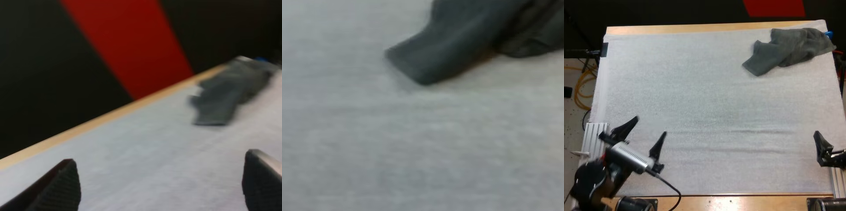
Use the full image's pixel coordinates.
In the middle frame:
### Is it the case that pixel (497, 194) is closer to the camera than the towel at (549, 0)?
Yes

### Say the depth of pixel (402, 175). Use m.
0.500 meters

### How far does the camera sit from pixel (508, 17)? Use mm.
538 millimeters

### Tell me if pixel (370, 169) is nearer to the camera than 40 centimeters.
No

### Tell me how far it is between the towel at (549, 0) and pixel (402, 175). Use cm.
23.5 centimeters

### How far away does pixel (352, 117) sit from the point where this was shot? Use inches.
22.3 inches

